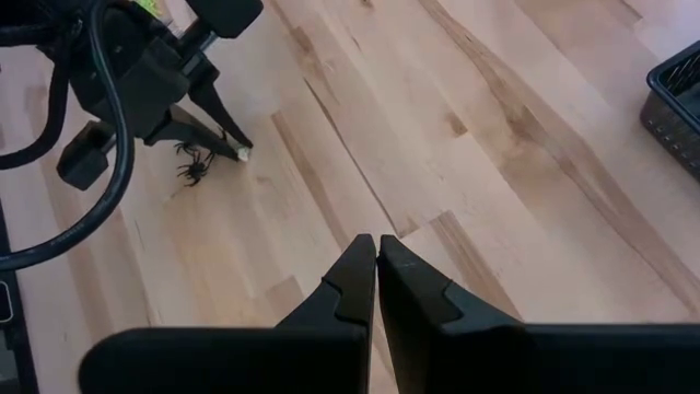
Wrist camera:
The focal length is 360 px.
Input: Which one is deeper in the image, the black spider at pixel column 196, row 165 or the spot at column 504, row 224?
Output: the black spider at pixel column 196, row 165
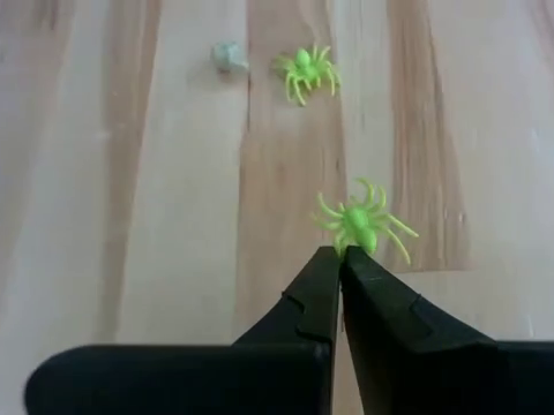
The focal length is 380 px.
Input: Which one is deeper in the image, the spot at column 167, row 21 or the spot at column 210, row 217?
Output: the spot at column 167, row 21
